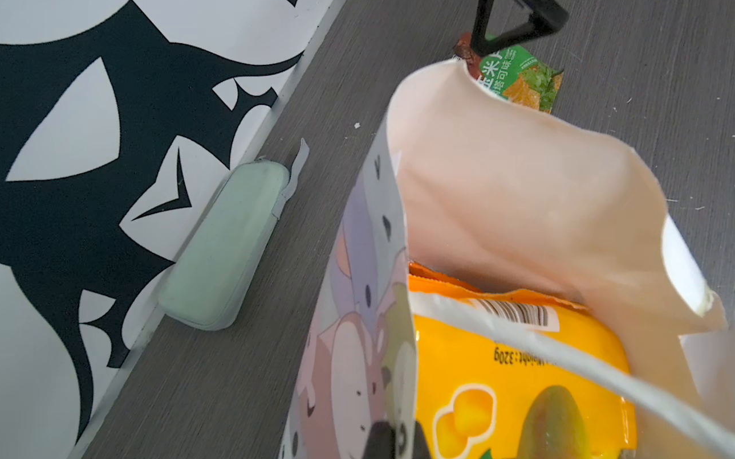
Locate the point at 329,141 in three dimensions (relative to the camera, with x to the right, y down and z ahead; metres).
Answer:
(-0.043, -0.099, 0.461)

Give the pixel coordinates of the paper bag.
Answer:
(514, 197)

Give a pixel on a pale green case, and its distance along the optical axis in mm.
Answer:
(223, 244), 396 mm

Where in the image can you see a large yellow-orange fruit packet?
(531, 368)

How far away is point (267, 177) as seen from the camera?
41.7cm

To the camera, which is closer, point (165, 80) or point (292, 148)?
point (165, 80)

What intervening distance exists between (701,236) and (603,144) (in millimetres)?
294

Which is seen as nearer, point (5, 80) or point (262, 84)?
point (5, 80)

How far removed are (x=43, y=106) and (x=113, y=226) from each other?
11.7 centimetres

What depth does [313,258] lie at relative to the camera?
0.409 m

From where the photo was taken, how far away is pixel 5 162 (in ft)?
1.027

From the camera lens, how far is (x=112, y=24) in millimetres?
346

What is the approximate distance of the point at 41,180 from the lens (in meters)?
0.337

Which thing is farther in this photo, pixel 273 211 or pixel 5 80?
pixel 273 211

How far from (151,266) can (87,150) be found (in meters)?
0.136

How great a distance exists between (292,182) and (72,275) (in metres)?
0.218

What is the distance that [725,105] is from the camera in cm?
35.7

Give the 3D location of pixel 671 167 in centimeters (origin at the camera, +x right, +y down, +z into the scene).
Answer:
(29.4, -5.6, 34.9)

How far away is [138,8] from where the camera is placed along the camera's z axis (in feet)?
1.181

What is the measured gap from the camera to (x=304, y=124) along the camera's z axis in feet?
1.574
